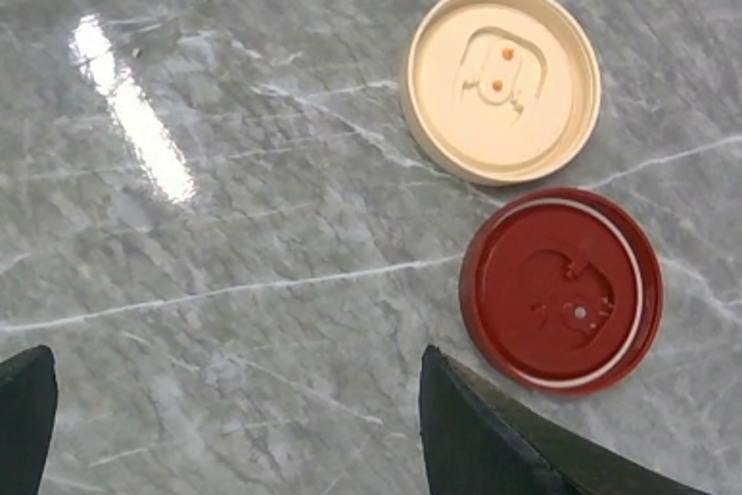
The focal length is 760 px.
Is the red lid at 558,282 within a radius of 200 mm around the gripper fingertips? Yes or no?
Answer: No.
Where does the cream lid at 499,91 sit laterally compared with the fingertips? A rough figure will do. Tell me briefly.
Answer: Looks like 144 mm right.
Is the gripper going to be short of the cream lid at 499,91 even after moving 600 mm in the direction it points? Yes or no?
Answer: No.
